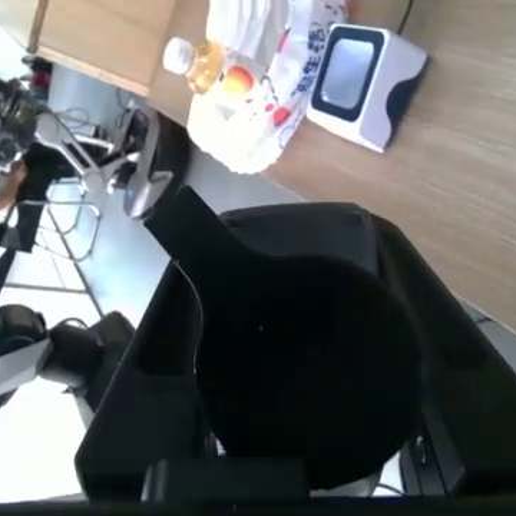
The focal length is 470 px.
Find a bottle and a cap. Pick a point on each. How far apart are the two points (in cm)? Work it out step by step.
Bottle: at (222, 72), depth ~ 58.1 cm
Cap: at (181, 50), depth ~ 56.4 cm
Gap across the image ~ 5.2 cm
Depth gap = 58.1 - 56.4 = 1.7 cm
Straight-line distance = sqrt(gap across the image**2 + depth gap**2) = sqrt(5.2**2 + 1.7**2) = 5.5 cm
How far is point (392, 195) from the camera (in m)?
0.49
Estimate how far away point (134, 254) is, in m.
2.67
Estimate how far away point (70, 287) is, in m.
3.24
